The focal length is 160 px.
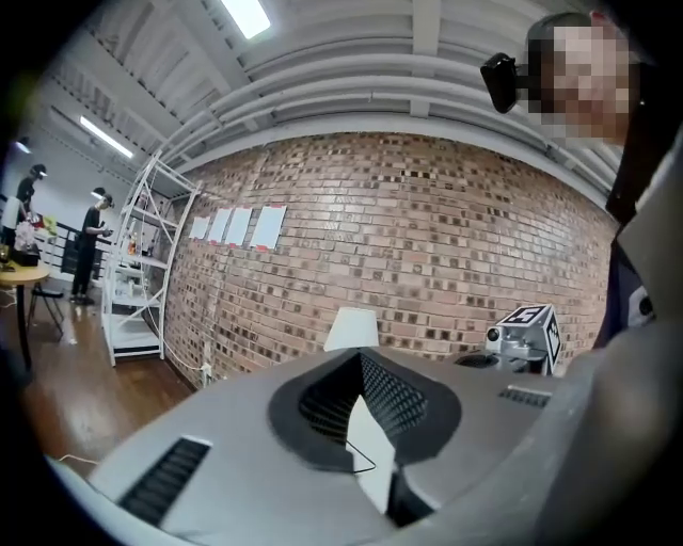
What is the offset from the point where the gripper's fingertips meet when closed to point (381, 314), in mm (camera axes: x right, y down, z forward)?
(130, 169, 640)

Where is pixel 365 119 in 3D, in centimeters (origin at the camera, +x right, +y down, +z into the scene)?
(10.5, -122.4, 105.0)

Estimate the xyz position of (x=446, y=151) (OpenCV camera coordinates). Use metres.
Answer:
(0.647, -0.802, 0.876)

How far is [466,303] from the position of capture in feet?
2.255

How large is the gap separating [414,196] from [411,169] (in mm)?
218

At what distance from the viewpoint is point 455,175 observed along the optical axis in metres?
0.831

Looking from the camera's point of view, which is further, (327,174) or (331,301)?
(327,174)

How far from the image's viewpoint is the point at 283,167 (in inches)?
41.90

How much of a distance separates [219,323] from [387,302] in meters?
1.116

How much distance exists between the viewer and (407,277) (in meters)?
0.764

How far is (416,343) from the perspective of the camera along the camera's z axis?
27.27 inches

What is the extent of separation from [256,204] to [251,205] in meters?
0.054

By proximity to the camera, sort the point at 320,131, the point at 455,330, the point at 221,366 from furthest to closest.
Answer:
the point at 320,131 > the point at 221,366 > the point at 455,330

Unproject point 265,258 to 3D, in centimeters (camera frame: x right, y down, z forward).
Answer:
(-53.9, -5.8, 92.1)

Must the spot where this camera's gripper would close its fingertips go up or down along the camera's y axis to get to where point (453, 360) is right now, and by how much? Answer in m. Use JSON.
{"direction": "down", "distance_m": 0.058}

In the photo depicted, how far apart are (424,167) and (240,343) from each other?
159.8 centimetres

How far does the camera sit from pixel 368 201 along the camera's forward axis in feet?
2.894

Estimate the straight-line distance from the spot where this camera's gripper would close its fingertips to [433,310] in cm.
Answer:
72.6

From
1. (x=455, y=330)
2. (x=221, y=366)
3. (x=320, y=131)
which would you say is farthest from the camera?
(x=320, y=131)

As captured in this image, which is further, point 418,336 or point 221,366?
point 221,366

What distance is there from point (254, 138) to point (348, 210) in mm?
1518

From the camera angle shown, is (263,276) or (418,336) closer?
(418,336)

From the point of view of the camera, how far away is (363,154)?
965 mm

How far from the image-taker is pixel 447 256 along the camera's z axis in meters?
0.750

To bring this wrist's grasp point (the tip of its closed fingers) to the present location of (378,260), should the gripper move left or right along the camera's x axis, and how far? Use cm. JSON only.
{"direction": "right", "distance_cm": 12.1}

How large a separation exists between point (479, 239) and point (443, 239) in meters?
0.218

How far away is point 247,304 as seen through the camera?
881mm
